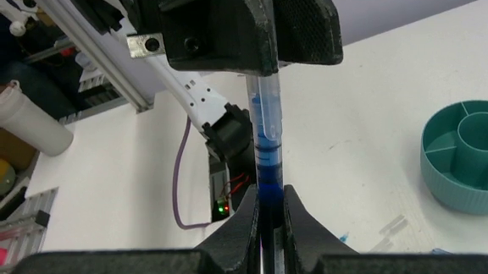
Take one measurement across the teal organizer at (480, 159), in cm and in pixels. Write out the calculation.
Actual size ≈ 16.0 cm
Opposite edges: (481, 101), (481, 214)
Apparent size = 214 - 101 = 113 px
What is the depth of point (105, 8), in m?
0.43
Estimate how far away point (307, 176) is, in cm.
59.6
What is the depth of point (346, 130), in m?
0.63
